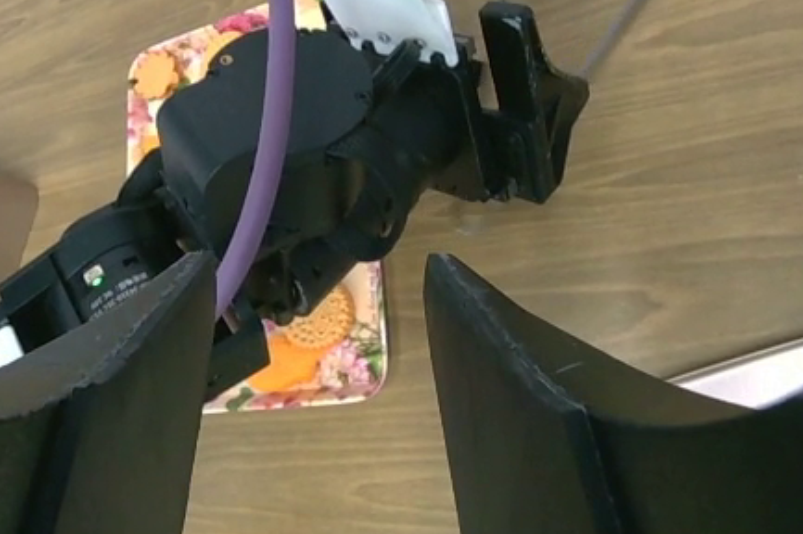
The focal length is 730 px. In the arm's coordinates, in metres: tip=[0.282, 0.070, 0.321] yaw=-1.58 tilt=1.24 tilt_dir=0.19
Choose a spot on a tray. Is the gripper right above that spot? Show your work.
Tray: pixel (342, 375)
Going straight down, the gripper lands at: (594, 350)
Gap right in the image ≈ -0.158 m
Gap up in the image ≈ -0.009 m
Image right, in the arm's axes = (cos(yaw), sin(yaw)) = (cos(-1.58), sin(-1.58)) = (-0.009, -1.000)
Image up, in the arm's axes = (-sin(yaw), cos(yaw)) = (1.000, -0.009)
Move = gap right · image right + gap up · image up = -0.158 · (-0.009, -1.000) + (-0.009) · (1.000, -0.009) = (-0.008, 0.158) m
Target = tip + move = (0.282, 0.070) + (-0.008, 0.158) = (0.274, 0.228) m
Length of the move = √((-0.008)² + 0.158²) = 0.158 m
Lined up (within 0.02 m)? 0.158 ≥ 0.02, so no
